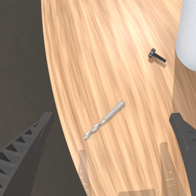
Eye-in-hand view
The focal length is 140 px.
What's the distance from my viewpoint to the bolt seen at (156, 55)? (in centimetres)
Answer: 14.4 centimetres.
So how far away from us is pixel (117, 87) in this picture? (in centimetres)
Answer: 16.3 centimetres.
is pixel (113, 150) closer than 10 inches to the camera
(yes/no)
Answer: Yes.
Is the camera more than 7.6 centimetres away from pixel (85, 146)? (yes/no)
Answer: Yes.
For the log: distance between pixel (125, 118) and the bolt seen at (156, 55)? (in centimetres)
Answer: 8.3 centimetres.
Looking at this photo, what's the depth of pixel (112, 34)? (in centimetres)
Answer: 17.1 centimetres.
